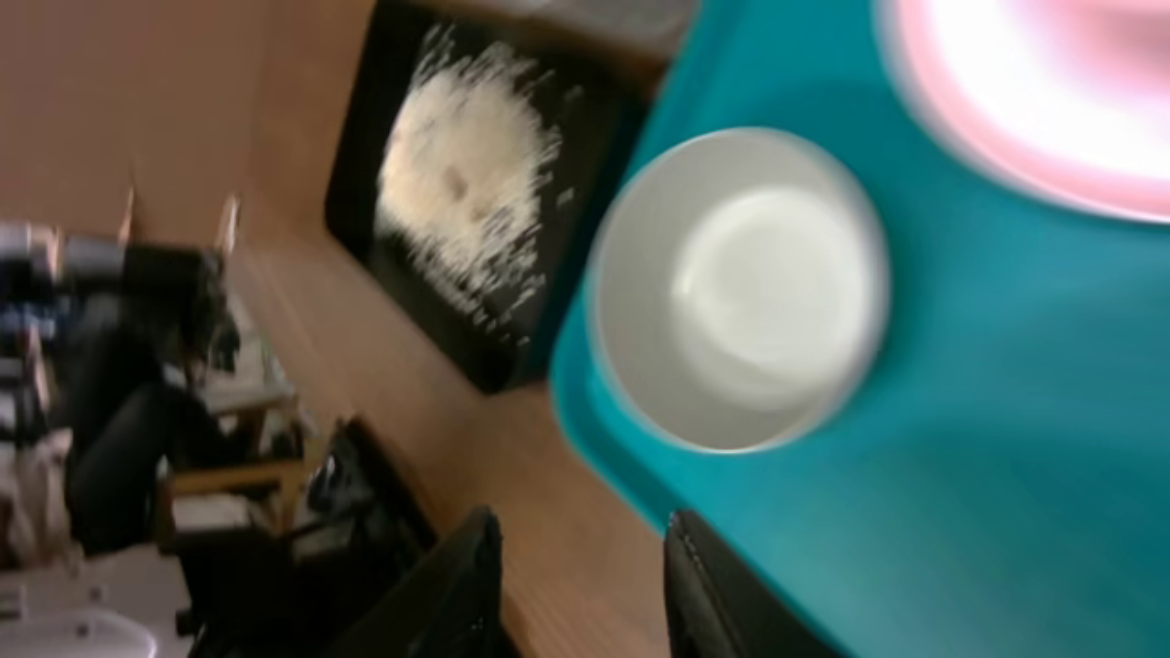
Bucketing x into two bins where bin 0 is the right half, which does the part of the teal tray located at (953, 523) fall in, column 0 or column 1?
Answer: column 0
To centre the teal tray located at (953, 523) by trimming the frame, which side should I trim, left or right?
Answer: left
